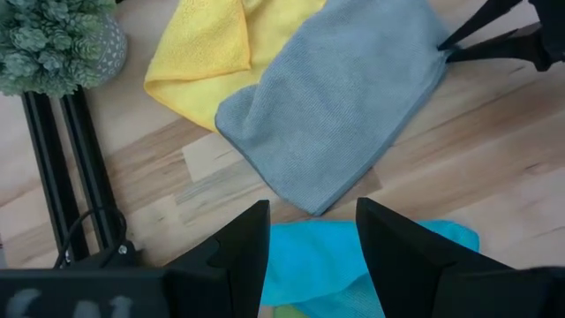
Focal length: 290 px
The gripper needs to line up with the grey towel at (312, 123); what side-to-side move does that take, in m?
Right 0.016 metres
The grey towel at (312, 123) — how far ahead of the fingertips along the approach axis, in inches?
6.9 inches
